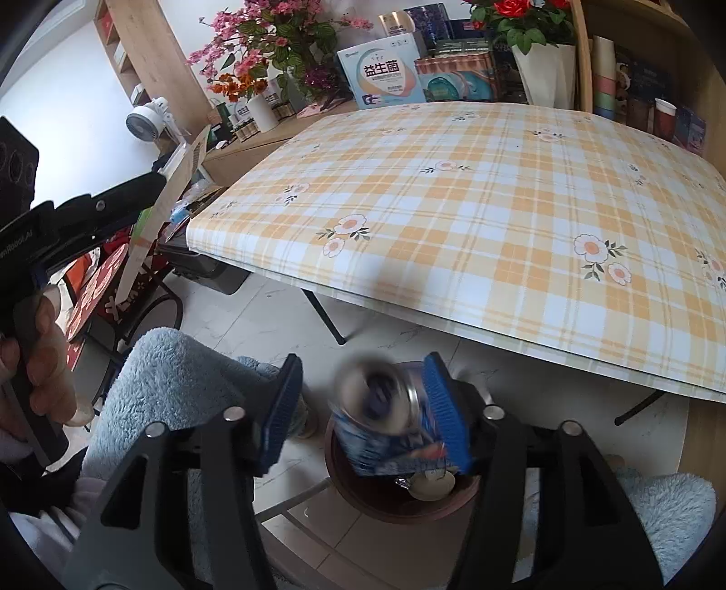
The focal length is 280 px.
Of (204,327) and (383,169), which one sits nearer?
(383,169)

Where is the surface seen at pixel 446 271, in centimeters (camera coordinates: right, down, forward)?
(7.3, -1.7, 23.8)

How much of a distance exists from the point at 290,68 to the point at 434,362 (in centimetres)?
133.5

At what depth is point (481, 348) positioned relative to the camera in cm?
67.8

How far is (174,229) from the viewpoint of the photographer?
1181 mm

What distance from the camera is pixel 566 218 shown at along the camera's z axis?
0.231 meters

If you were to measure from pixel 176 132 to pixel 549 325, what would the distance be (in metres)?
1.971

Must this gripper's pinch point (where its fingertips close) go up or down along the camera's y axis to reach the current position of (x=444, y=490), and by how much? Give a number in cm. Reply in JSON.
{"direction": "down", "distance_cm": 31.2}

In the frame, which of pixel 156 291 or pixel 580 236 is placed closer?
pixel 580 236

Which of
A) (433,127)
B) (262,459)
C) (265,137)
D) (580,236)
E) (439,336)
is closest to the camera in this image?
(262,459)

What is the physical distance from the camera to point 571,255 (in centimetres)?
20.4

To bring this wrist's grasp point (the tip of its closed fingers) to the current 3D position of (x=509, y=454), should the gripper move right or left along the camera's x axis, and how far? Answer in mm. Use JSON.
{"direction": "right", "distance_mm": 37}

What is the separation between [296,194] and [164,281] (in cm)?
164.5

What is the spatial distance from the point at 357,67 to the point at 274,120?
62.0 centimetres

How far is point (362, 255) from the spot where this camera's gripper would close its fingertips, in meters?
0.173

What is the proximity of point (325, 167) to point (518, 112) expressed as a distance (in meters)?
0.428

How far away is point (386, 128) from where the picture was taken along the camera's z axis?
1.714ft

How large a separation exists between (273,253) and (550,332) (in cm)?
32.8

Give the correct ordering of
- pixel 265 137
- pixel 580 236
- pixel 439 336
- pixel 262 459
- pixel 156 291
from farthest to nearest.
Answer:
1. pixel 156 291
2. pixel 265 137
3. pixel 439 336
4. pixel 580 236
5. pixel 262 459

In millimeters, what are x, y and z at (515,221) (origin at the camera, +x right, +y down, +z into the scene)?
(155, -71, 250)

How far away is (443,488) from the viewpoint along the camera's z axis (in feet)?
1.275

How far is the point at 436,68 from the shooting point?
1.714 feet

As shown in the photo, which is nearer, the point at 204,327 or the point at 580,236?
the point at 580,236

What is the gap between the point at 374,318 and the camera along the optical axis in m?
0.849

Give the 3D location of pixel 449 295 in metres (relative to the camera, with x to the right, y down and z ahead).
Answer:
(0.072, 0.004, 0.230)

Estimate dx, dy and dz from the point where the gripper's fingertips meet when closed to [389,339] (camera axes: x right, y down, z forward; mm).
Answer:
(73, 101, 655)

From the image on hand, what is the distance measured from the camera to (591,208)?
22.6cm
